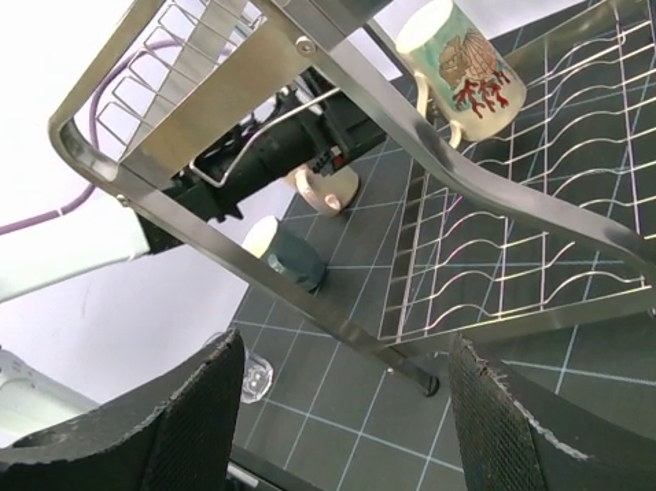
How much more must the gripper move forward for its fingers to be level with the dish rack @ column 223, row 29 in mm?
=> Roughly 391 millimetres ahead of the tips.
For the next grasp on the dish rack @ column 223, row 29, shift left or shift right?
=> Left, as far as I can tell.
